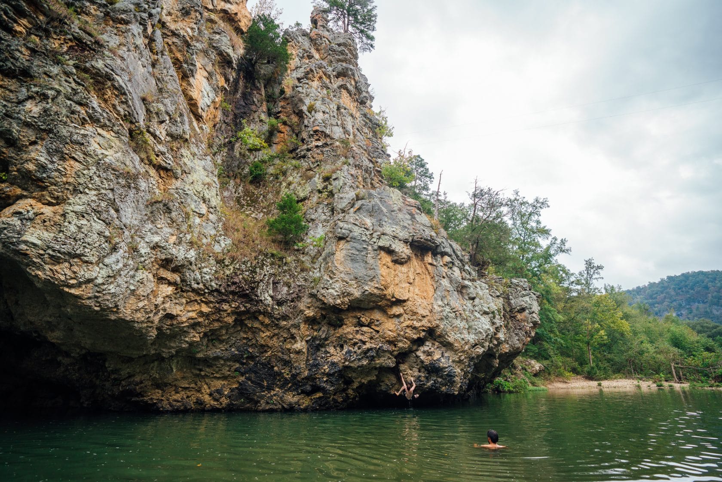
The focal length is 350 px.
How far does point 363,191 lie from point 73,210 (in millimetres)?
11626

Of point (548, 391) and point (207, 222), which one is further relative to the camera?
point (548, 391)

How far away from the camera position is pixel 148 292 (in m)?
10.9

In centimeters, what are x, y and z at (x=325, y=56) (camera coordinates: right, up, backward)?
(-282, 1470, -2755)

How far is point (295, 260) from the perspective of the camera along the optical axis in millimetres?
15477

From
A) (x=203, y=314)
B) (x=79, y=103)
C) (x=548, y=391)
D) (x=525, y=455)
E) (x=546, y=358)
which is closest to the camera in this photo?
(x=525, y=455)

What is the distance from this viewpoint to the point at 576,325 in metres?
38.8

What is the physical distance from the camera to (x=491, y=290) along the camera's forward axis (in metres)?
22.6

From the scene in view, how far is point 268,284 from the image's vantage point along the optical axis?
14.2 meters

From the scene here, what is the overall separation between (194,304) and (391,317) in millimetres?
7864

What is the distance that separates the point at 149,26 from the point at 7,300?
38.2 feet

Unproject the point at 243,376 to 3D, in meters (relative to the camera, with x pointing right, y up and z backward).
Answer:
(-4.74, -5.44, -13.92)

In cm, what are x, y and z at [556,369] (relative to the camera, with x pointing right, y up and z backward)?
(1978, -1297, -3506)

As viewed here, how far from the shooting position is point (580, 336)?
1506 inches

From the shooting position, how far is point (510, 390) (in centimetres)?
2748

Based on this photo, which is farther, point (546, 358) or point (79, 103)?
point (546, 358)

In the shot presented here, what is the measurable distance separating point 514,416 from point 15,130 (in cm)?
1854

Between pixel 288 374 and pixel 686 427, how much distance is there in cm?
1372

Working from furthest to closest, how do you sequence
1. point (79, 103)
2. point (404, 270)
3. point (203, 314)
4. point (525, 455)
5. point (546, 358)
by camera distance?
point (546, 358) → point (404, 270) → point (203, 314) → point (79, 103) → point (525, 455)

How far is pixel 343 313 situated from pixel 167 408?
25.0 feet

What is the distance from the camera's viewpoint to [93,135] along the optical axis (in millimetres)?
10273

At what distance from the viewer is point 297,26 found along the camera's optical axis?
96.3 feet

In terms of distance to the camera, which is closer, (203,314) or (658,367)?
(203,314)
